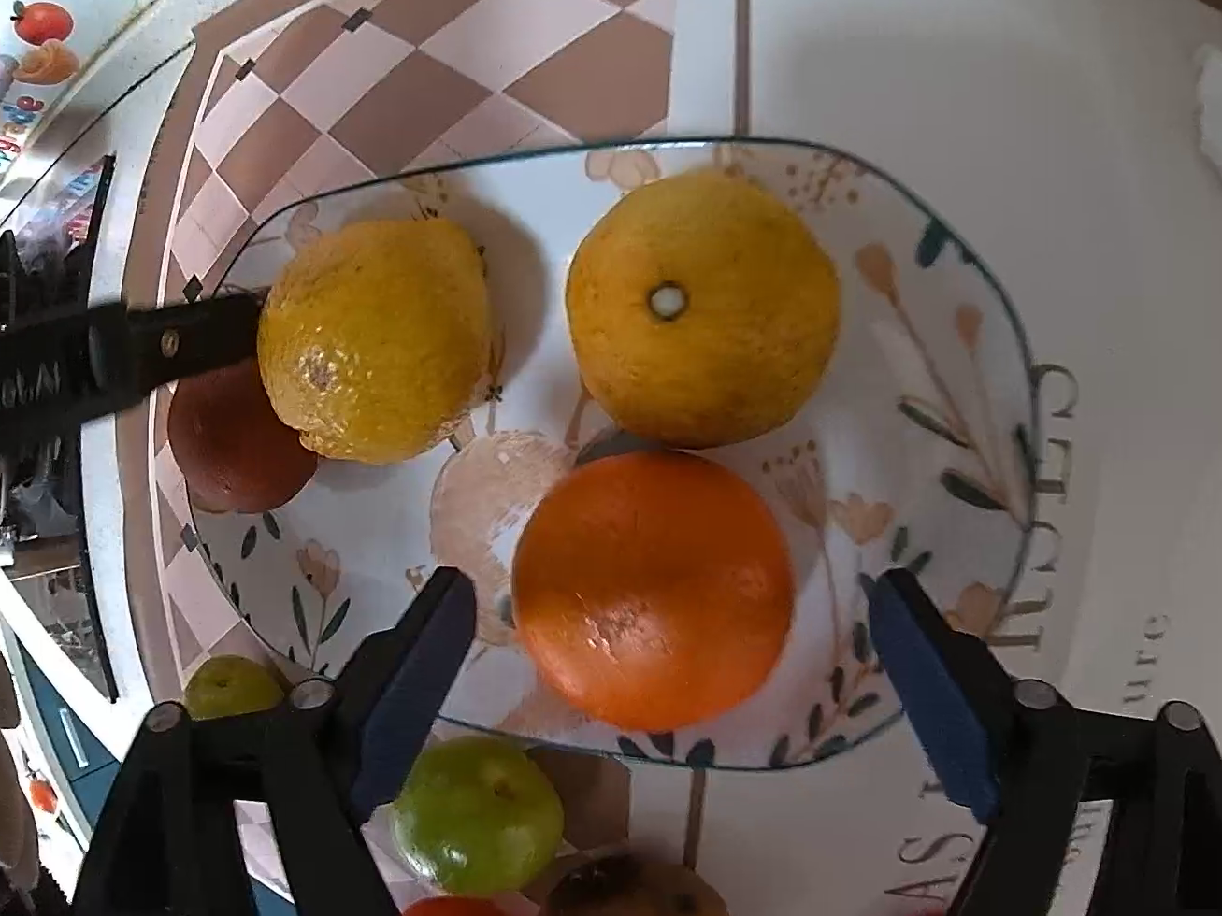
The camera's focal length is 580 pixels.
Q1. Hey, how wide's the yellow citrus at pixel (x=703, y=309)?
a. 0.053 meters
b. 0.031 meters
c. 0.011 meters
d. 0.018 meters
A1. a. 0.053 meters

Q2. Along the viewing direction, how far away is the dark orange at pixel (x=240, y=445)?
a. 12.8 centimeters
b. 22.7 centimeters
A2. a. 12.8 centimeters

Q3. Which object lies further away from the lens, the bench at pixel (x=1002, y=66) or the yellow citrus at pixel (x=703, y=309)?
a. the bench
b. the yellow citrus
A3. a. the bench

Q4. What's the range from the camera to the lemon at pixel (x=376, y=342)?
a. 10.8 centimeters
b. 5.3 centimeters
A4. a. 10.8 centimeters

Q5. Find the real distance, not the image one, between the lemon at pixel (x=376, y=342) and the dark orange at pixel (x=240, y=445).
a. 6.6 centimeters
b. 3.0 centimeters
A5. a. 6.6 centimeters

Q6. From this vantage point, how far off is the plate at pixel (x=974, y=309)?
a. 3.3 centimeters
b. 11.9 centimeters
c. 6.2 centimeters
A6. b. 11.9 centimeters

